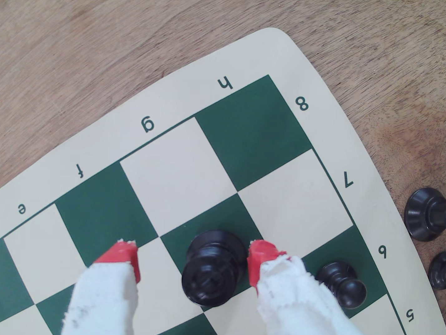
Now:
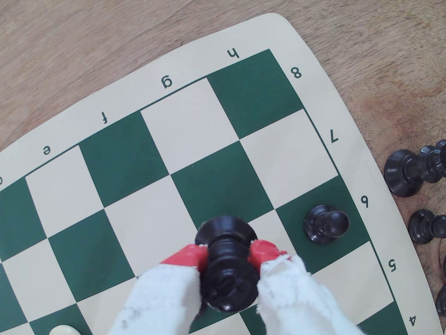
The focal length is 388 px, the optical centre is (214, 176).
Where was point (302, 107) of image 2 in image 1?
[310, 147]
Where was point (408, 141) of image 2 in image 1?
[430, 176]
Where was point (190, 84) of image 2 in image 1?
[176, 126]
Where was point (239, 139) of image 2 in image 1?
[237, 192]
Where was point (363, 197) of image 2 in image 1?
[381, 247]
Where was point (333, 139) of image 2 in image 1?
[348, 183]
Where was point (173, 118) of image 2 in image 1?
[158, 168]
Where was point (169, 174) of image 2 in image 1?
[158, 236]
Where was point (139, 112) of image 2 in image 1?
[118, 163]
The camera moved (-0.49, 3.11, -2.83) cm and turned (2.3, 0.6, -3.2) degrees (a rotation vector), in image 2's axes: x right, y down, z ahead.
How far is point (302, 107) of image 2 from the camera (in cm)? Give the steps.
Match in image 1: (310, 147)
Lens distortion: small
Without the rotation = (310, 147) rotated by (-2.3, -0.6, 3.2) degrees = (307, 168)
Parallax in y = 168 - 107 = 61 px
Pixels from centre = 168 - 176 = -8 px
Depth = (focal length * move down - pixels from centre * move ahead) / parallax = (388 * 3.11 - (-8) * (-2.83)) / 61 = (1206.68 - 22.64) / 61 = 1184.04 / 61 = 19.4 cm
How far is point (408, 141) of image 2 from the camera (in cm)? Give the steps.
Match in image 1: (430, 176)
Lens distortion: too large to triangulate
Depth by eye: about 18.5 cm
